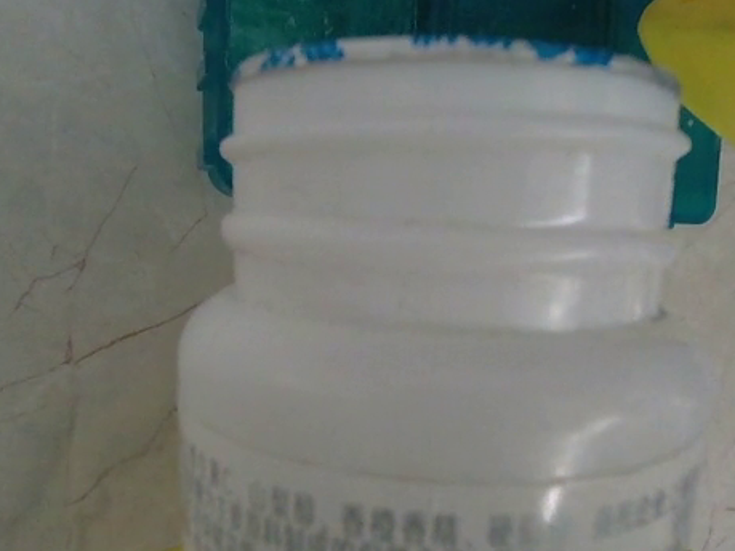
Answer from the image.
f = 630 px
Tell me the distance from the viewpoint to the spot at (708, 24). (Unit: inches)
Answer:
3
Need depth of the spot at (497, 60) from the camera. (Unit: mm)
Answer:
48
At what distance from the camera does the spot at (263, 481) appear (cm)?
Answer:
5
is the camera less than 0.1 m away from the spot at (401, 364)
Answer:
Yes.
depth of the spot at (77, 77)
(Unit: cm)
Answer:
9
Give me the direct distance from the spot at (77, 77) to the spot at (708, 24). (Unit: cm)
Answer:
8
